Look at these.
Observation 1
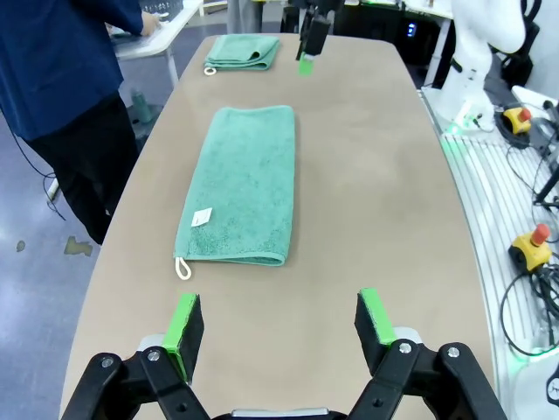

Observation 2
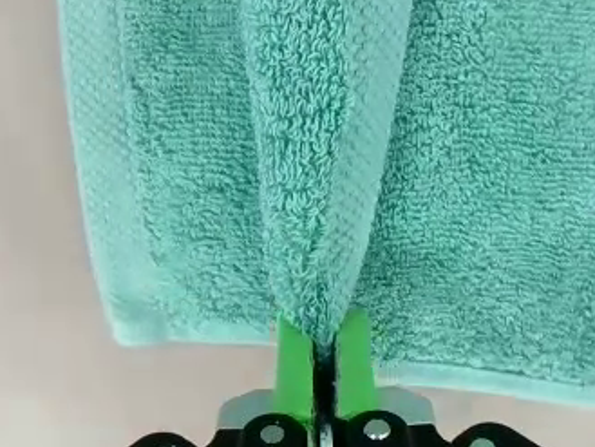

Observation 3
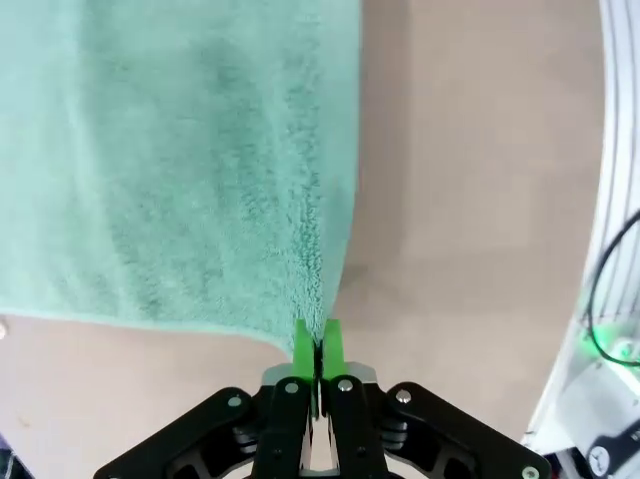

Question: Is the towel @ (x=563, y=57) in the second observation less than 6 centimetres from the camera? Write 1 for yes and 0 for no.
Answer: 0

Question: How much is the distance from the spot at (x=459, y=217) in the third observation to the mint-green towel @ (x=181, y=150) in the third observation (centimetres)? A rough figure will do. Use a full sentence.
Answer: The vector from the spot at (x=459, y=217) in the third observation to the mint-green towel @ (x=181, y=150) in the third observation has a length of 14 centimetres.

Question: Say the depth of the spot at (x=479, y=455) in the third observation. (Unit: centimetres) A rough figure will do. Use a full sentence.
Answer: The distance between the lens and the spot at (x=479, y=455) in the third observation is 7 centimetres.

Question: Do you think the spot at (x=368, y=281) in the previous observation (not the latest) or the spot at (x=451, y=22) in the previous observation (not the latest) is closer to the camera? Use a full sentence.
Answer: Of the spot at (x=368, y=281) in the previous observation (not the latest) and the spot at (x=451, y=22) in the previous observation (not the latest), the camera is closer to the spot at (x=451, y=22) in the previous observation (not the latest).

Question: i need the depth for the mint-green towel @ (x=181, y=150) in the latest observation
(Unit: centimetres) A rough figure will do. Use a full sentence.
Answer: Relative to the camera, the mint-green towel @ (x=181, y=150) in the latest observation sits at a depth of 16 centimetres.

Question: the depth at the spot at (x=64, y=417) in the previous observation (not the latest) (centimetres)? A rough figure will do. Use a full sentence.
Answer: From where the picture was taken, the spot at (x=64, y=417) in the previous observation (not the latest) is about 21 centimetres away.

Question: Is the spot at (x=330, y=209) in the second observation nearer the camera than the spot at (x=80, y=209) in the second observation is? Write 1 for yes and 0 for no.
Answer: 1

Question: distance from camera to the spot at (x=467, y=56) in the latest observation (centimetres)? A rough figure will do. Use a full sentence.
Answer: The z-distance from the camera to the spot at (x=467, y=56) in the latest observation is 14 centimetres.

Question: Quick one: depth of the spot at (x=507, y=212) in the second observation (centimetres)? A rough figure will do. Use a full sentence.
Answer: The image puts the spot at (x=507, y=212) in the second observation at a depth of 15 centimetres.

